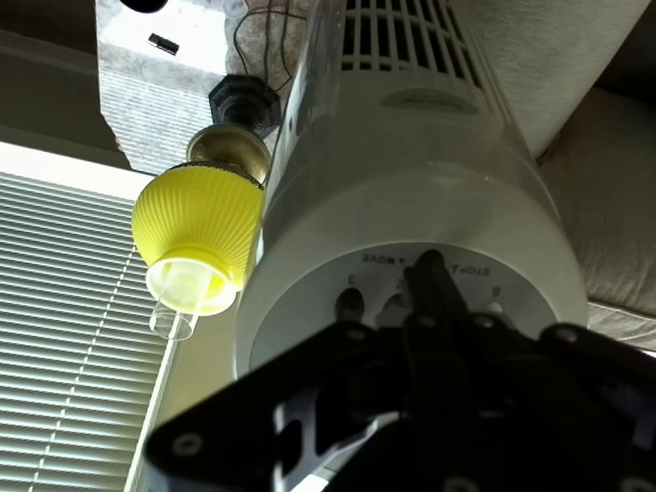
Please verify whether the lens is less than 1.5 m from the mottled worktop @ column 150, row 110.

Yes

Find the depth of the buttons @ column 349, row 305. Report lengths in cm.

18.8 cm from the camera.

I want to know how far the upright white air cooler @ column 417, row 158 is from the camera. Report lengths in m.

0.172 m.

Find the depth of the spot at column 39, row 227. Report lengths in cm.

The spot at column 39, row 227 sits about 102.2 cm away.

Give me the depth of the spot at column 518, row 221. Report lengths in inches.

The camera is 6.8 in from the spot at column 518, row 221.

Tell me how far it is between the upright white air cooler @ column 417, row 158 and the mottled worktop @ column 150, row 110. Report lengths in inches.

Straight line: 35.3 in.

